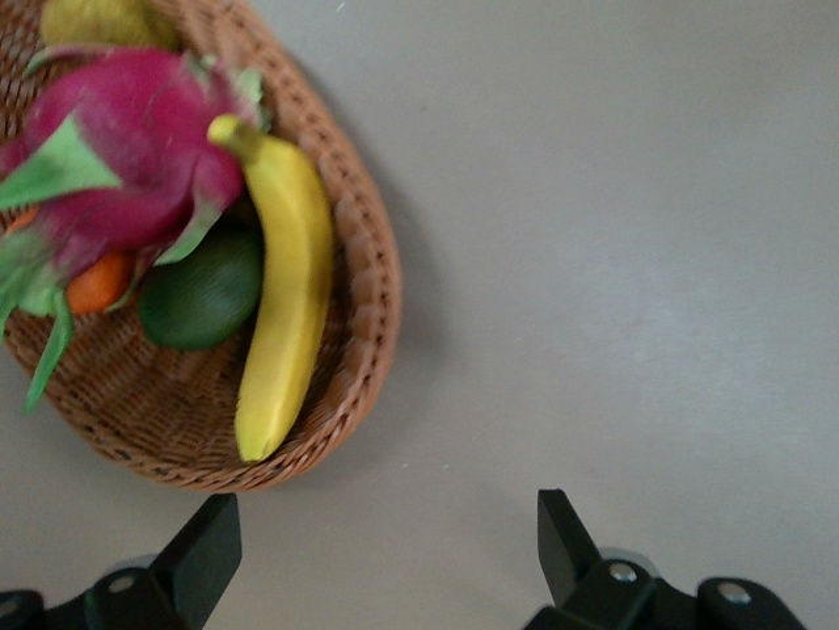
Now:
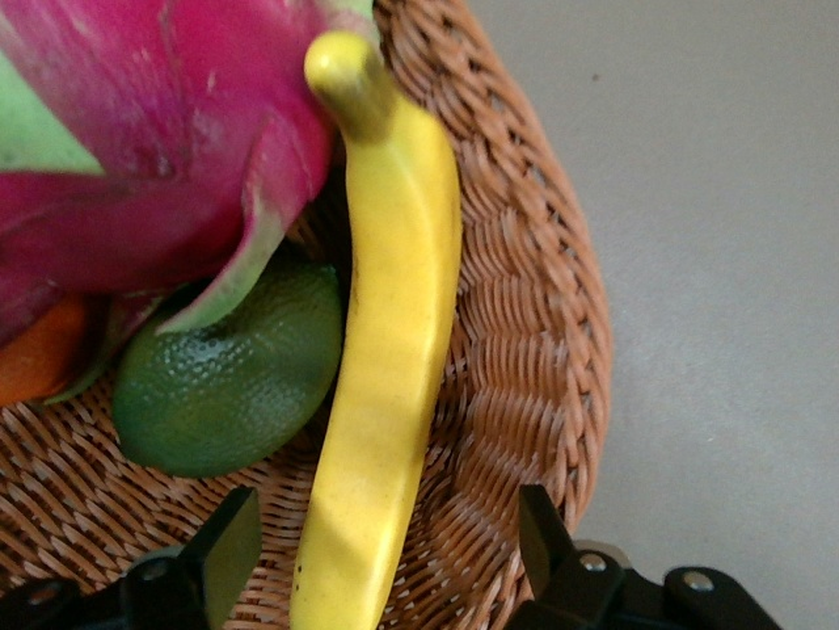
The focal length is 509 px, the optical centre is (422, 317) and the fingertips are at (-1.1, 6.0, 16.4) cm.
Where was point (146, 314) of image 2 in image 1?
[153, 258]
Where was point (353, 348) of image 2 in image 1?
[266, 275]
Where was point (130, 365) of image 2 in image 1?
[146, 287]
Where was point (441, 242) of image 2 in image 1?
[304, 214]
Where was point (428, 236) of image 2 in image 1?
[294, 211]
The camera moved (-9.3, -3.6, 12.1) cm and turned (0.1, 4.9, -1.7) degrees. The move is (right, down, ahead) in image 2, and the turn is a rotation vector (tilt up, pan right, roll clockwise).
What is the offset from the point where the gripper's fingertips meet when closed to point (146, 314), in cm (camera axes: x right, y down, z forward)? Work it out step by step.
In image 1: (153, 258)
Lens distortion: small
Without the rotation = (153, 258) rotated by (-0.1, -4.9, 1.7) degrees = (97, 247)
Disparity in y = 247 − 314 = -67 px
Pixels from centre = 247 − 317 = -70 px
Depth = (focal length × move down − pixels from centre × move ahead) ÷ disparity = (509 × (-3.6) − (-70) × 12.1) ÷ (-67) = (-1832.4 − (-847)) ÷ (-67) = -985.4 ÷ (-67) = 14.7 cm
Right of the camera = (x − centre x) × depth ÷ focal length = (146 − 422) × 14.7 ÷ 509 = -8.0 cm
Down from the camera = (y − centre y) × depth ÷ focal length = (314 − 317) × 14.7 ÷ 509 = -0.1 cm
From the fingertips = (right, down, depth) − fingertips = (-8.0, -0.1, 14.7) − (-1.1, 6.0, 16.4) = (-6.9, -6.1, -1.7) cm
Would the fingertips close on that exact spot? no
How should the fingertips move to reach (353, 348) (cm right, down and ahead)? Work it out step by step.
In image 1: (266, 275)
Lens distortion: small
Without the rotation = (266, 275) rotated by (-0.1, -4.9, 1.7) degrees = (218, 269)
Disparity in x = 218 − 353 = -135 px
Pixels from centre = 218 − 422 = -204 px
Depth = (focal length × move right − pixels from centre × move ahead) ÷ disparity = (509 × (-9.3) − (-204) × 12.1) ÷ (-135) = (-4733.7 − (-2468.4)) ÷ (-135) = -2265.3 ÷ (-135) = 16.8 cm
Right of the camera = (x − centre x) × depth ÷ focal length = (353 − 422) × 16.8 ÷ 509 = -2.3 cm
Down from the camera = (y − centre y) × depth ÷ focal length = (348 − 317) × 16.8 ÷ 509 = 1.0 cm
From the fingertips = (right, down, depth) − fingertips = (-2.3, 1.0, 16.8) − (-1.1, 6.0, 16.4) = (-1.2, -5.0, 0.4) cm
Would the fingertips close on that exact spot? no
